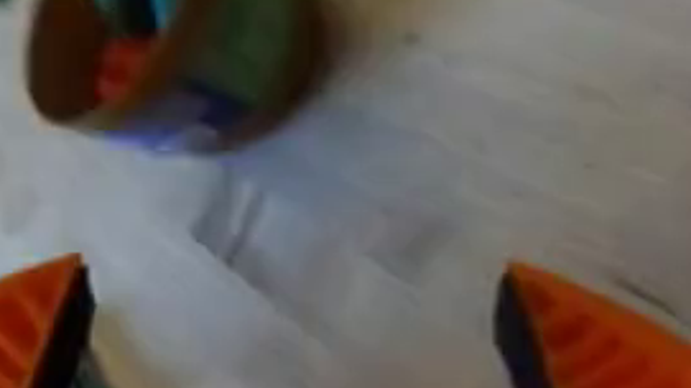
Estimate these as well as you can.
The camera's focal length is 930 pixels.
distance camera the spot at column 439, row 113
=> Roughly 43.0 cm
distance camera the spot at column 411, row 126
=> Roughly 43.8 cm
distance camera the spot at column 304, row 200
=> Roughly 47.0 cm
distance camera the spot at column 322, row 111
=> Roughly 48.0 cm
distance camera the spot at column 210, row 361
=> Roughly 48.4 cm
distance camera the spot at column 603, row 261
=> Roughly 35.9 cm
